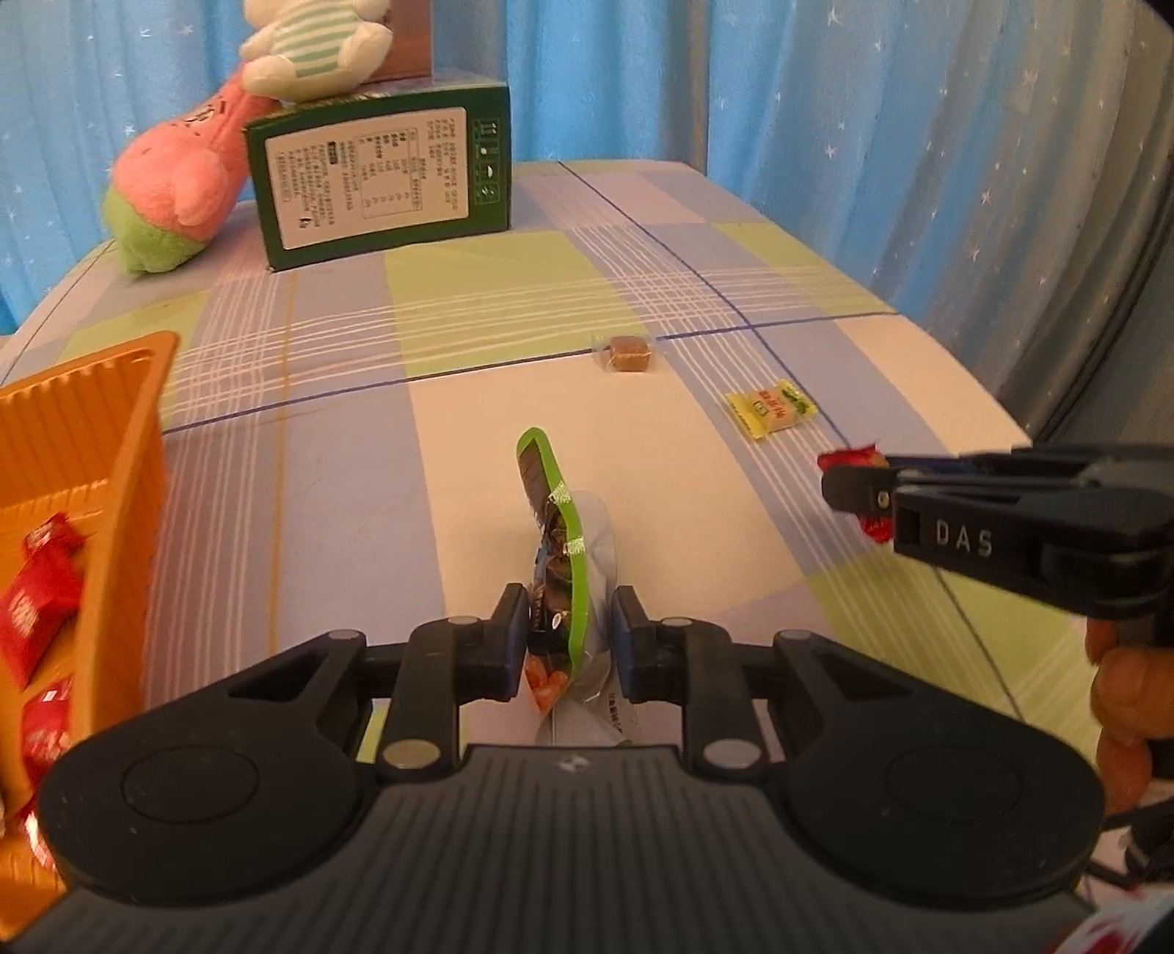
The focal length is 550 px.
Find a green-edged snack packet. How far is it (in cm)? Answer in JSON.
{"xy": [577, 551], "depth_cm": 13.6}
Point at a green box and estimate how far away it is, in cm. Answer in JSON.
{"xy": [393, 164], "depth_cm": 35.5}
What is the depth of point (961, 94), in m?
0.553
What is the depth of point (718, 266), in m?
0.408
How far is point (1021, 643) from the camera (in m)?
0.191
